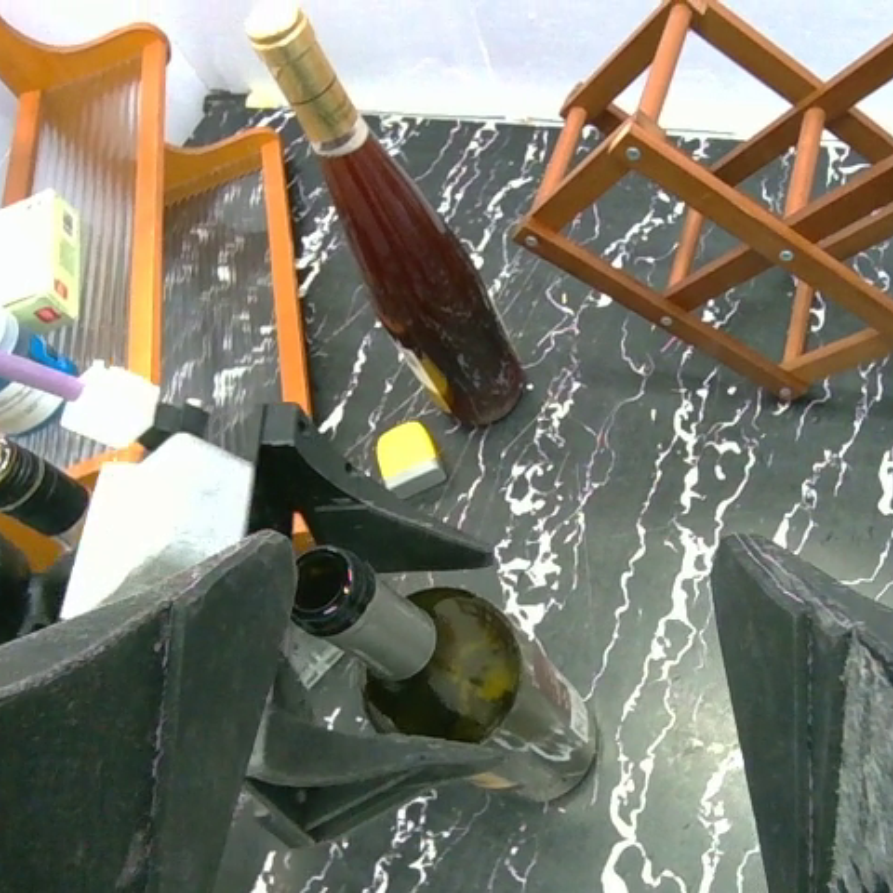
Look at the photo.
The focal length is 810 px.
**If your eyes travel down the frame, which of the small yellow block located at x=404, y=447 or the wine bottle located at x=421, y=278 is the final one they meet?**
the small yellow block

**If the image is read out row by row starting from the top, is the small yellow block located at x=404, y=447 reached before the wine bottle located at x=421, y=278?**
no

